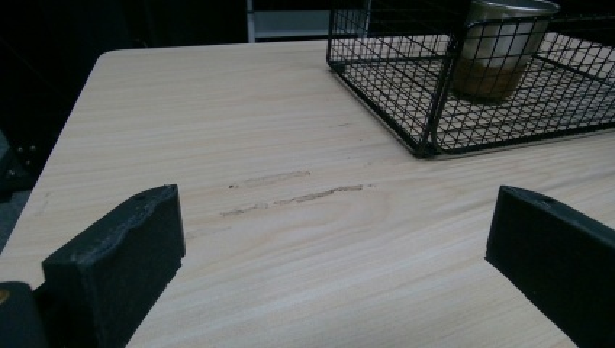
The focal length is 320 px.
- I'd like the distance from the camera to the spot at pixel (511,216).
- It's about 76 mm away.
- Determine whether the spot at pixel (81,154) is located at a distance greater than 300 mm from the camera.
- no
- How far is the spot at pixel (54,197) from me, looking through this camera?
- Roughly 201 mm from the viewpoint.
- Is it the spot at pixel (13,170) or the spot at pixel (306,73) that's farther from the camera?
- The spot at pixel (13,170), by depth.
